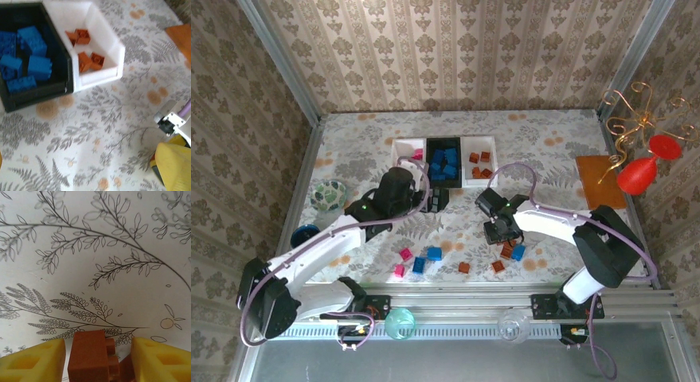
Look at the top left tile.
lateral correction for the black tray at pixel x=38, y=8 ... left
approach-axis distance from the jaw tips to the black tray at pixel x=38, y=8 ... 0.267 metres
